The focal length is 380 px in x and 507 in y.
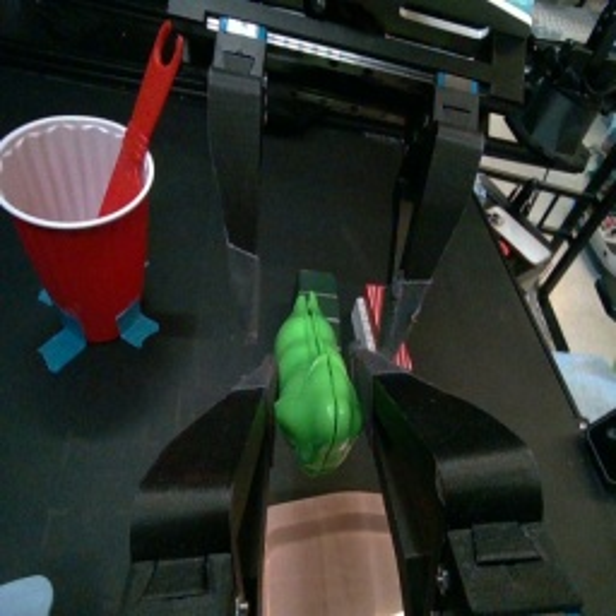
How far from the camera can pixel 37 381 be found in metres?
0.332

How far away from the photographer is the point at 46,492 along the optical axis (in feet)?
0.951

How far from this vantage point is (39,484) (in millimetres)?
291

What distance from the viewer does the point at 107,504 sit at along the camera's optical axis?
0.965ft

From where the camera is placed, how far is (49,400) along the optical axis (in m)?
0.326

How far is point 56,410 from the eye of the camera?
32.4cm

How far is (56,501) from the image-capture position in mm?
288

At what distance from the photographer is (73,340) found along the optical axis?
360 mm

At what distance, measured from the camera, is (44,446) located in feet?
1.005

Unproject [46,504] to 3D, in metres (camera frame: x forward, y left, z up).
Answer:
(0.286, 0.201, -0.111)
